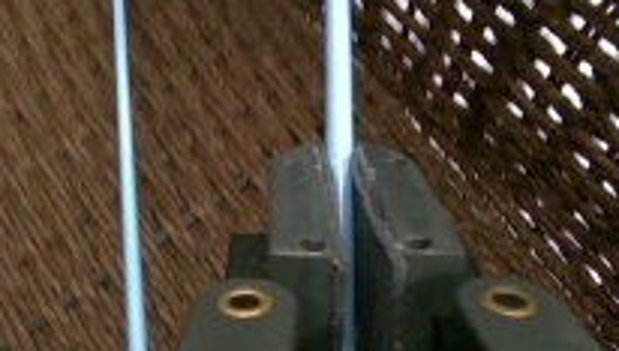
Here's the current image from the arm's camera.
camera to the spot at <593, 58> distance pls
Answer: 18.4 centimeters.
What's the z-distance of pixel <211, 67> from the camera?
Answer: 25.4 centimeters.
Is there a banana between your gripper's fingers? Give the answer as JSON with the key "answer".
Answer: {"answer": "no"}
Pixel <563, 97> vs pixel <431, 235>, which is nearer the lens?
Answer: Pixel <431, 235>.
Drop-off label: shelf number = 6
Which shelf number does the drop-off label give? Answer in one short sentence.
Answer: The label gives shelf number 6.
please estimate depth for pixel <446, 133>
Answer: 24.4 centimeters.
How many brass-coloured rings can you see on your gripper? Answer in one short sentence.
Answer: There are two brass-coloured rings on the gripper.
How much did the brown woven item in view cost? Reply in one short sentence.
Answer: I can't tell its price from the photo.
